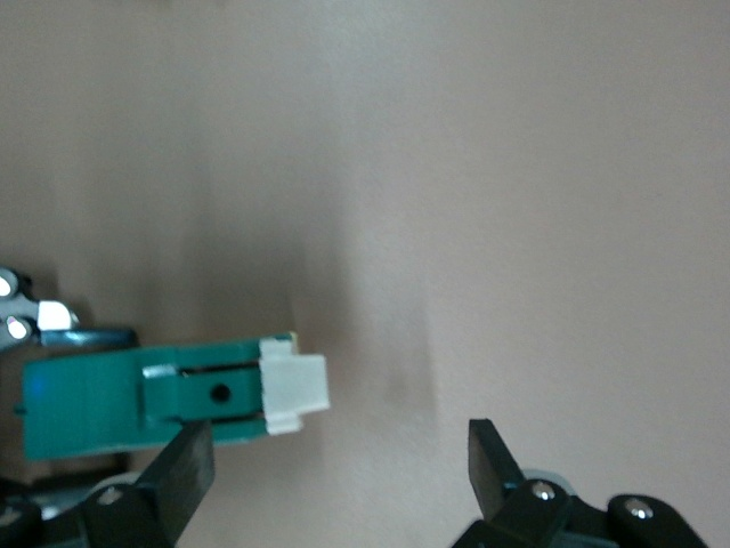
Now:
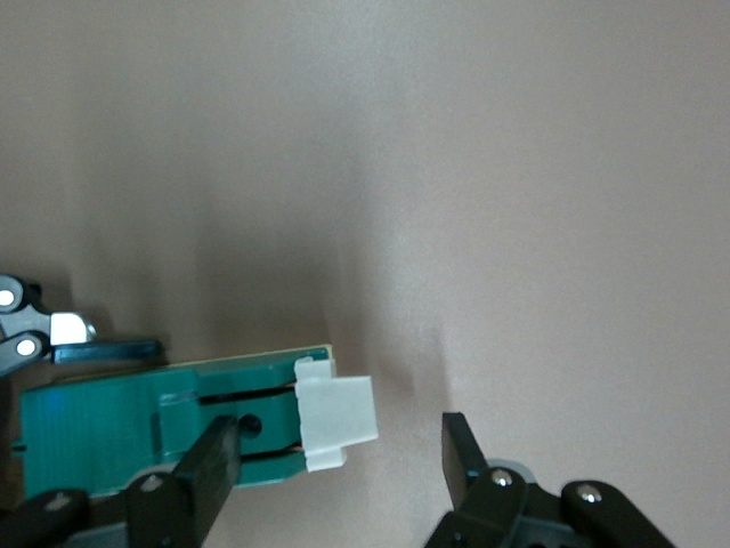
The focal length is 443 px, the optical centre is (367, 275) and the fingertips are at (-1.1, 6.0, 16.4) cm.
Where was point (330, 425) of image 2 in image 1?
[288, 395]
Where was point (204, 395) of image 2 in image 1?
[183, 368]
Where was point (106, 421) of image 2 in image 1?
[96, 391]
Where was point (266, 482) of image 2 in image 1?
[233, 442]
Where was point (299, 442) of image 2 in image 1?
[261, 409]
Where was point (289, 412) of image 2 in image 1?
[253, 383]
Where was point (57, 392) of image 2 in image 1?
[54, 364]
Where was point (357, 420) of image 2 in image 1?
[312, 392]
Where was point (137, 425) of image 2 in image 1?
[123, 393]
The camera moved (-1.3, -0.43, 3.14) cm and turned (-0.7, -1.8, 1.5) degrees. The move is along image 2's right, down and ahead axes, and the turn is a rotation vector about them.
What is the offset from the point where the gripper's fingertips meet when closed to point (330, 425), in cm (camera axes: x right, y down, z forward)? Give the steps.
Match in image 1: (288, 395)
Lens distortion: small
With the camera's turn undone = (288, 395) rotated by (0.7, 1.8, -1.5) degrees = (306, 390)
Shift in y = 390 - 425 = -35 px
Pixels from centre = 390 - 275 = 115 px
Depth = (focal length * move down - pixels from centre * move ahead) / shift = (443 * (-0.43) - 115 * 3.14) / (-35) = (-190.49 - 361.1) / (-35) = -551.59 / (-35) = 15.8 cm
Right of the camera = (x - centre x) * depth / focal length = (330 - 367) * 15.8 / 443 = -1.3 cm
Down from the camera = (y - centre y) * depth / focal length = (425 - 275) * 15.8 / 443 = 5.3 cm
From the fingertips = (right, down, depth) - fingertips = (-1.3, 5.3, 15.8) - (-1.1, 6.0, 16.4) = (-0.2, -0.7, -0.6) cm
Between the fingers? yes
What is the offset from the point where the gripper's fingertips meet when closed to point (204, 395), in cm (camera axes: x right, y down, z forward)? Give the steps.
Match in image 1: (183, 368)
Lens distortion: small
With the camera's turn undone = (183, 368) rotated by (0.7, 1.8, -1.5) degrees = (202, 366)
Shift in y = 366 - 395 = -29 px
Pixels from centre = 366 - 275 = 91 px
Depth = (focal length * move down - pixels from centre * move ahead) / shift = (443 * (-0.43) - 91 * 3.14) / (-29) = (-190.49 - 285.74) / (-29) = -476.23 / (-29) = 16.4 cm
Right of the camera = (x - centre x) * depth / focal length = (204 - 367) * 16.4 / 443 = -6.0 cm
Down from the camera = (y - centre y) * depth / focal length = (395 - 275) * 16.4 / 443 = 4.4 cm
From the fingertips = (right, down, depth) - fingertips = (-6.0, 4.4, 16.4) - (-1.1, 6.0, 16.4) = (-4.9, -1.6, 0.0) cm
Between the fingers? maybe
